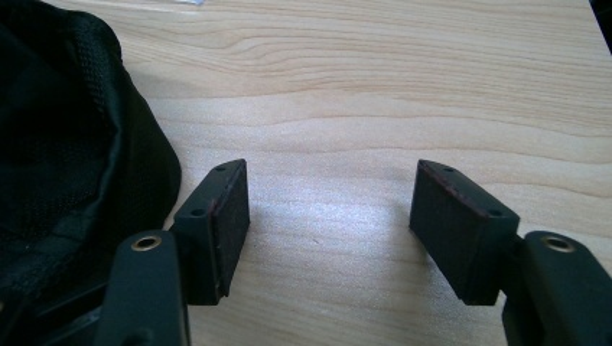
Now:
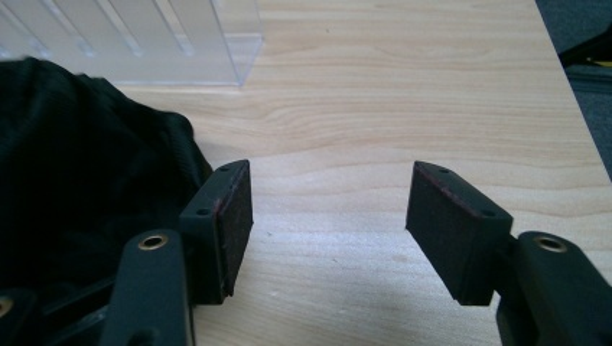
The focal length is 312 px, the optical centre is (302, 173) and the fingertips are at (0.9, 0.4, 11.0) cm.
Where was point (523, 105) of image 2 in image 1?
[551, 60]
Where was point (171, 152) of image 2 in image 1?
[80, 75]
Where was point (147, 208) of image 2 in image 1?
[49, 159]
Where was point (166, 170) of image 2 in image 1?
[75, 103]
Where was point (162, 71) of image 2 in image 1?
out of view
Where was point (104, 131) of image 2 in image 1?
out of view
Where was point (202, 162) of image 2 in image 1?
[130, 92]
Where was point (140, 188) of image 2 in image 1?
[30, 127]
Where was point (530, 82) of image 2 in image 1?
[559, 33]
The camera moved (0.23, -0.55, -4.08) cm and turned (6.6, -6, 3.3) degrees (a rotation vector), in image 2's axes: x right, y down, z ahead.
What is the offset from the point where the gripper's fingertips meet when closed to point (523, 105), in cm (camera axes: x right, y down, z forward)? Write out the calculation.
In image 1: (551, 60)
Lens distortion: small
With the camera's turn undone = (551, 60) rotated by (-6.6, 6, -3.3) degrees = (591, 75)
Shift in x = 591 - 523 = 68 px
Pixels from centre = 591 - 302 = 289 px
Depth = (focal length * move right - pixels from centre * move ahead) / shift = (312 * 0.23 - 289 * (-4.08)) / 68 = (71.76 - (-1179.12)) / 68 = 1250.88 / 68 = 18.4 cm
Right of the camera ~ 13.2 cm
Down from the camera ~ -4.0 cm
From the fingertips = (right, down, depth) - fingertips = (13.2, -4.0, 18.4) - (0.9, 0.4, 11.0) = (12.3, -4.4, 7.4) cm
Between the fingers? no
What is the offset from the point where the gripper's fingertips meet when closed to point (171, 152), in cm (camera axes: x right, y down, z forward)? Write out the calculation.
In image 1: (80, 75)
Lens distortion: small
With the camera's turn undone = (80, 75) rotated by (-6.6, 6, -3.3) degrees = (127, 129)
Shift in x = 127 - 171 = -44 px
Pixels from centre = 127 - 302 = -175 px
Depth = (focal length * move right - pixels from centre * move ahead) / shift = (312 * 0.23 - (-175) * (-4.08)) / (-44) = (71.76 - 714) / (-44) = -642.24 / (-44) = 14.6 cm
Right of the camera = (x - centre x) * depth / focal length = (171 - 302) * 14.6 / 312 = -6.1 cm
Down from the camera = (y - centre y) * depth / focal length = (152 - 173) * 14.6 / 312 = -1.0 cm
From the fingertips = (right, down, depth) - fingertips = (-6.1, -1.0, 14.6) - (0.9, 0.4, 11.0) = (-7.0, -1.4, 3.6) cm
Between the fingers? no
